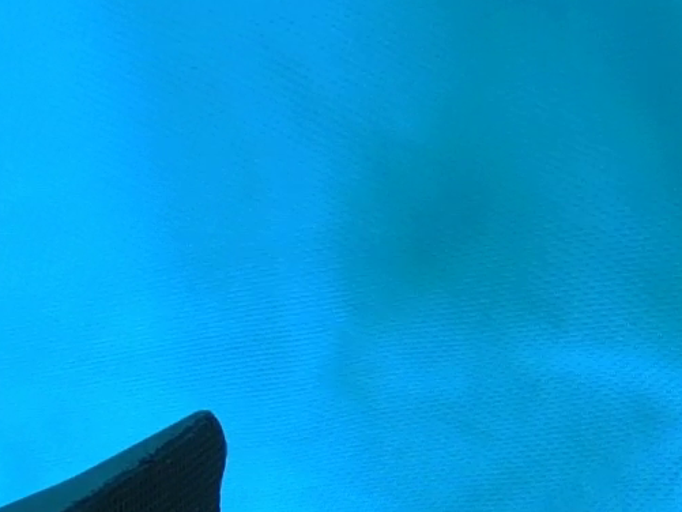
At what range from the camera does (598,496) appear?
0.586 feet

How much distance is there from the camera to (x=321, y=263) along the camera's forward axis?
0.185m

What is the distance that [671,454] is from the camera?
0.557 feet

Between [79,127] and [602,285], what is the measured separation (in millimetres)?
112

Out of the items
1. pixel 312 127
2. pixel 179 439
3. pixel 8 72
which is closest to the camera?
pixel 179 439

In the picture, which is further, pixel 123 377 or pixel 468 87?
pixel 123 377

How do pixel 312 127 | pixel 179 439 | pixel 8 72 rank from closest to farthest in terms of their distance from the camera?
pixel 179 439 < pixel 312 127 < pixel 8 72

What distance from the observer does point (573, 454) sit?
178 millimetres

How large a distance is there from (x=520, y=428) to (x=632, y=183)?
0.057m

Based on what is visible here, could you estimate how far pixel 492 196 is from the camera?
167 mm

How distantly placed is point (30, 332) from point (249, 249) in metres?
0.063

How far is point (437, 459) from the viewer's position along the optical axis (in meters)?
0.190

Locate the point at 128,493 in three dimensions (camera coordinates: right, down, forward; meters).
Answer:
(-0.026, 0.030, 0.114)

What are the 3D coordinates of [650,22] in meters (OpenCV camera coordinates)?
(0.053, -0.040, 0.147)

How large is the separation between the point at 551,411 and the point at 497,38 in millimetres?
75

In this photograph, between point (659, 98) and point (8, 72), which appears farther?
point (8, 72)

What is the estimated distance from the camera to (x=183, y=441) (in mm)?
134

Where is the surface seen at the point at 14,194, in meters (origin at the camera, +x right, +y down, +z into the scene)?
(-0.069, -0.013, 0.207)

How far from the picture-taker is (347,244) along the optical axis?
182 millimetres

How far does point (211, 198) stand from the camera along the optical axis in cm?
18.9

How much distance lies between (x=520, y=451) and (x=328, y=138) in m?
0.076

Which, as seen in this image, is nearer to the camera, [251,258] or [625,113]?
[625,113]

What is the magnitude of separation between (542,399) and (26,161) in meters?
0.121
